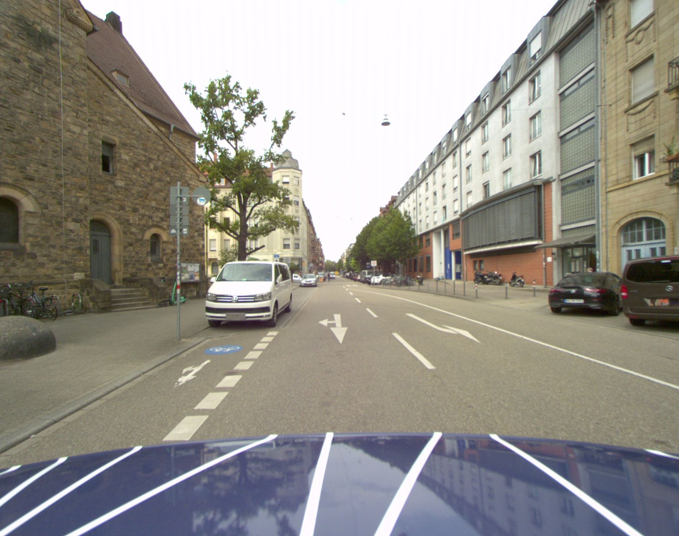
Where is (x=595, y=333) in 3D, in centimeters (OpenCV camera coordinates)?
(679, 176, 866)

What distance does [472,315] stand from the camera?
489 inches

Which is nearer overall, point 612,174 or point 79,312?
point 79,312

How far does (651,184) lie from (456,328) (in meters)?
13.3

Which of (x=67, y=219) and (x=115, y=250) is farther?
(x=115, y=250)

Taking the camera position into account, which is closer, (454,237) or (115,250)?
(115,250)

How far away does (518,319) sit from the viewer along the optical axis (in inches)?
449

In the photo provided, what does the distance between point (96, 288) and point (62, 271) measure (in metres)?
1.28

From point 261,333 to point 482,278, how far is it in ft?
85.3

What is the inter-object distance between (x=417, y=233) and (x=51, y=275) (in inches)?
1977

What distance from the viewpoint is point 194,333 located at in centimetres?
850

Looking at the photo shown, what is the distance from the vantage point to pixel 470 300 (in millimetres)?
17894

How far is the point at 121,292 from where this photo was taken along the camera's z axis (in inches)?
514

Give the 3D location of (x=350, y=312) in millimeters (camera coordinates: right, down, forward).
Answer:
(470, 1865, 13369)

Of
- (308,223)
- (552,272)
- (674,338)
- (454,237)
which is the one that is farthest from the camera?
(308,223)

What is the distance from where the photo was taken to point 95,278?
1291 cm

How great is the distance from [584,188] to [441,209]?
2361 cm

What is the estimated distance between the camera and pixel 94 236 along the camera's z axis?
508 inches

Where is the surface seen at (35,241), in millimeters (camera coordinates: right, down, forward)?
(-9837, -869, 10057)

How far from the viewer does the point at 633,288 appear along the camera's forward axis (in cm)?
831

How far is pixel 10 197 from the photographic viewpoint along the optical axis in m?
9.59

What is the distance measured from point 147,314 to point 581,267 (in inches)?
900

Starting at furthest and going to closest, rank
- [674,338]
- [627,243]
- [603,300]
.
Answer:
1. [627,243]
2. [603,300]
3. [674,338]
